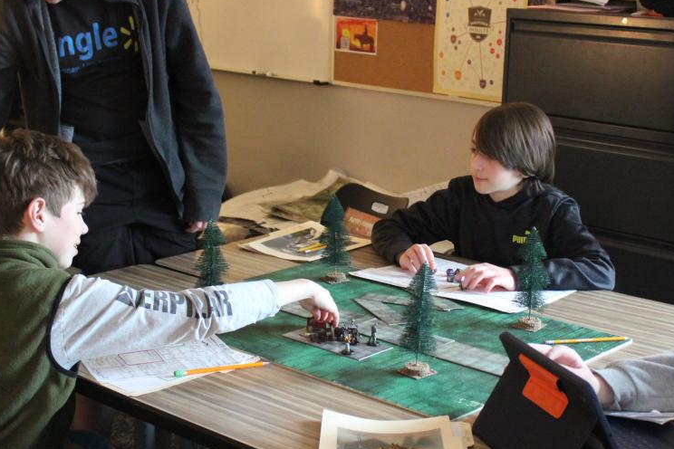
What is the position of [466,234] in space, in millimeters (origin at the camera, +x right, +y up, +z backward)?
(335, -27, -2761)

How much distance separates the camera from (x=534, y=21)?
348cm

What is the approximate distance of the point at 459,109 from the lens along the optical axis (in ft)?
14.7

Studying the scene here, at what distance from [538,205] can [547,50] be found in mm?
969

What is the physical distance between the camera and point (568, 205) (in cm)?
265

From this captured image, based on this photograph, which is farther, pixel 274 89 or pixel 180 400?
pixel 274 89

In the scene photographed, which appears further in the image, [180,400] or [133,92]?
[133,92]

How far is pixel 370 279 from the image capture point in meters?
2.43

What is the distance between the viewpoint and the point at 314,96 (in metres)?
5.14

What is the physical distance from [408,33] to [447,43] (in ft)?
0.79

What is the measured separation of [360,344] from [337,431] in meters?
0.40

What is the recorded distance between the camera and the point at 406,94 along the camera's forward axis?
4.68 metres

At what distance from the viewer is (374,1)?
4.72 metres

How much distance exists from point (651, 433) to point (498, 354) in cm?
38

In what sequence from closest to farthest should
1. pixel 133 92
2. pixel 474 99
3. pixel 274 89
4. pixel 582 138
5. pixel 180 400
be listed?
pixel 180 400 < pixel 133 92 < pixel 582 138 < pixel 474 99 < pixel 274 89

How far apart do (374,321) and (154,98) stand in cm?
93

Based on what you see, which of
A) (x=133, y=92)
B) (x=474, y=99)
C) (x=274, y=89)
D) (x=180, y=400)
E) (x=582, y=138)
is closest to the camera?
(x=180, y=400)

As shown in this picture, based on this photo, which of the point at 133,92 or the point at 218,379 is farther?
the point at 133,92

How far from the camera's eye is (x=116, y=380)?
5.94 feet

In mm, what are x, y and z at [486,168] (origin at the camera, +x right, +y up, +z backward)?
(374, 140, -2669)

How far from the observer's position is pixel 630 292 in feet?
11.1

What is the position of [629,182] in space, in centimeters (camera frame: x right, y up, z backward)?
(92, 13, -332)

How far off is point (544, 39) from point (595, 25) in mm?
193
